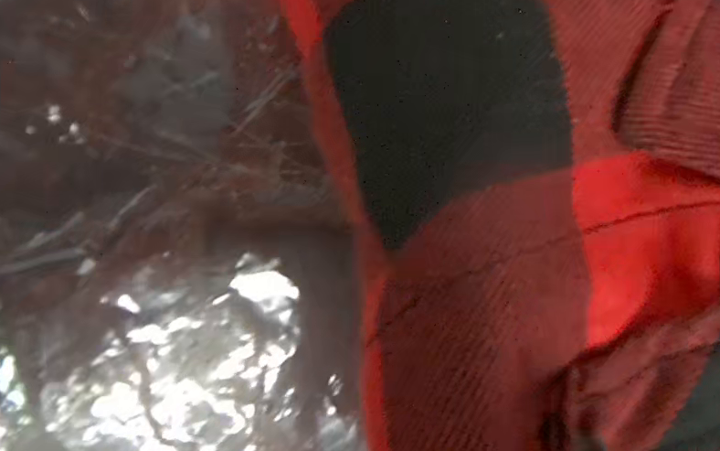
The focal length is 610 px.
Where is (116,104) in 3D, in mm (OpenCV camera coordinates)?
(-39, -20, 120)

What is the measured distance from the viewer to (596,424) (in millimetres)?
87

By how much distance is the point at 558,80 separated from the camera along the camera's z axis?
0.089 m

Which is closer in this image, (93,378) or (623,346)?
(623,346)

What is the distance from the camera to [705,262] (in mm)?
92

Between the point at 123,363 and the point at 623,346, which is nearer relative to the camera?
the point at 623,346

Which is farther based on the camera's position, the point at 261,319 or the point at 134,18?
the point at 261,319

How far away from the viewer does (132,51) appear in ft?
0.388

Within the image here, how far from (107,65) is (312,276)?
54 millimetres

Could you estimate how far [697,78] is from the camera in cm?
8.8

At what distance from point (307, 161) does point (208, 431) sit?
0.177 feet

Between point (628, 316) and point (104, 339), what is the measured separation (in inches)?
3.67

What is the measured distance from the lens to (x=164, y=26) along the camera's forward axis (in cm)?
11.8

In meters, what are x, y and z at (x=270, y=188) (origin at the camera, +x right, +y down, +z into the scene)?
(-0.016, -0.008, 0.134)

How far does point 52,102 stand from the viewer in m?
0.117

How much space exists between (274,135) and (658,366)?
83 millimetres

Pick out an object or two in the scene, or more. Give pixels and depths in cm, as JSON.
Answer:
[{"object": "red-and-black check shirt", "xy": [613, 5], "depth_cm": 8.9}]

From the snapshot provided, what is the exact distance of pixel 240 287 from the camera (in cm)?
13.8
